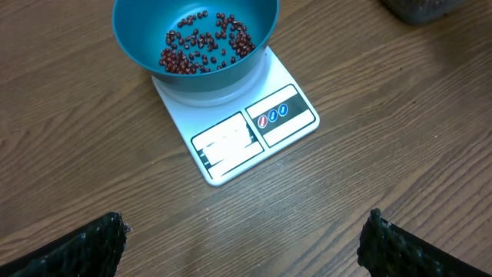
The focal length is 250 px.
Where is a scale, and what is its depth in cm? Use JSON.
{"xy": [240, 121], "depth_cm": 29.3}
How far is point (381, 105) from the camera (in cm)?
31.7
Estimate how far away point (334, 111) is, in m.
0.317
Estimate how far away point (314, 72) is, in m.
0.337
